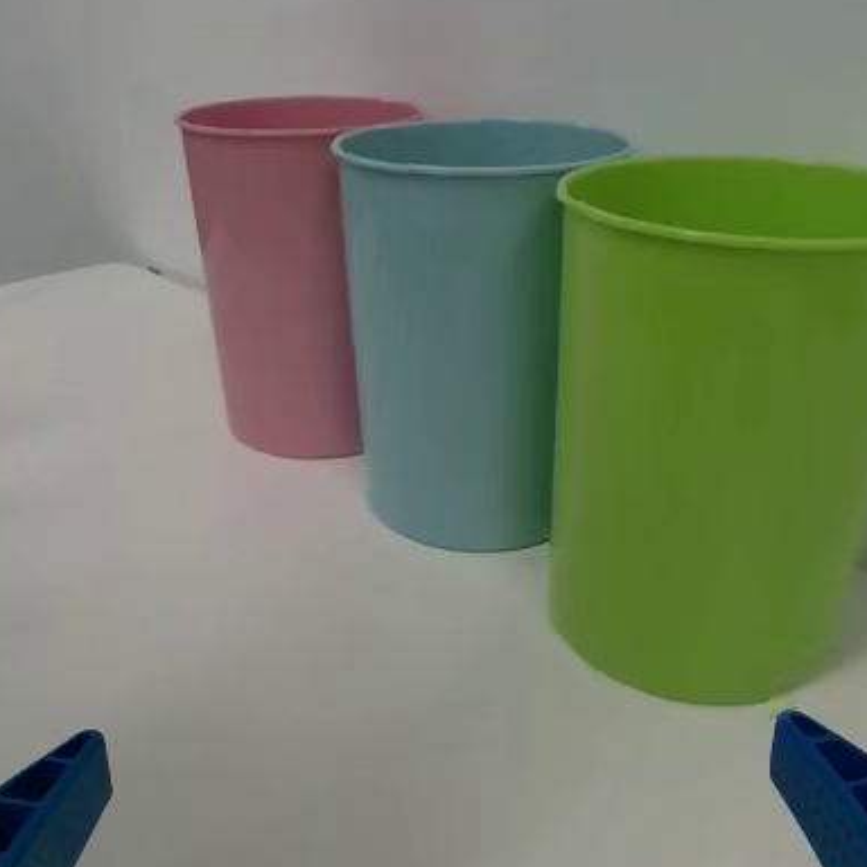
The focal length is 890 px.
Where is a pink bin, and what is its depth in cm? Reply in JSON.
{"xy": [265, 197], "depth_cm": 53.2}
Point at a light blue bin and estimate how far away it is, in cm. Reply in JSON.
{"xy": [454, 267], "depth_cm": 43.9}
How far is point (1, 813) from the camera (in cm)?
12.2
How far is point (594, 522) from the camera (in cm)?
40.8
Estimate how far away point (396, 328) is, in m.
0.473
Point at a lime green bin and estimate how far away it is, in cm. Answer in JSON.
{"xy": [728, 391], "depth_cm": 33.8}
